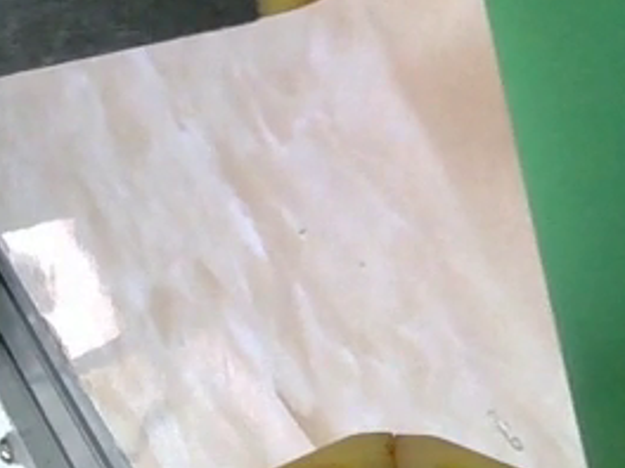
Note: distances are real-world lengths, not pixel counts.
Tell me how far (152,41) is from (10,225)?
0.24m

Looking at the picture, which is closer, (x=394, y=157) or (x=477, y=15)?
(x=477, y=15)

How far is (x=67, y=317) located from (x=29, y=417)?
7.4 centimetres

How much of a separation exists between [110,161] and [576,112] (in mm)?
151

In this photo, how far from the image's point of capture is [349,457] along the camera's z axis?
0.09 meters

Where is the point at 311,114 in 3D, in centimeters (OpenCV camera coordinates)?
(0.0, -2.0, 15.3)

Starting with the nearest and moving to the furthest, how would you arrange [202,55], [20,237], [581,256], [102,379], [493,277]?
[581,256]
[493,277]
[202,55]
[102,379]
[20,237]

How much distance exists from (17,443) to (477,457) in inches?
11.86

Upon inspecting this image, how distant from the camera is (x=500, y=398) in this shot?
133 mm

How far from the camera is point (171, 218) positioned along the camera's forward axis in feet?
0.68

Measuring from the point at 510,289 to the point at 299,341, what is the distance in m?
0.06

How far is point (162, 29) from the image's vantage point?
0.292 ft

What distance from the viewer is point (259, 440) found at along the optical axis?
0.655ft

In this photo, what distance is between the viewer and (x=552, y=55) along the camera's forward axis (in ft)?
0.35

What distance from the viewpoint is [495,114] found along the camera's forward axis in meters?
0.12

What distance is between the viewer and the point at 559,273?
0.10m

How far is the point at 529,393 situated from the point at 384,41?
0.05m

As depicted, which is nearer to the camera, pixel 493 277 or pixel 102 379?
pixel 493 277

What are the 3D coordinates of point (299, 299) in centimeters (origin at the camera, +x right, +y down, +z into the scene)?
(-0.2, 1.1, 17.1)

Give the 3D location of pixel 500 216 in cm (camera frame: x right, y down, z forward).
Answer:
(2.5, -0.2, 12.3)

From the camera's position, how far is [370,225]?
0.484ft

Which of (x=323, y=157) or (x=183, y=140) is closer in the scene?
(x=323, y=157)

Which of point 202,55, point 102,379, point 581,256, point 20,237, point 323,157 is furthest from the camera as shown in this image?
point 20,237
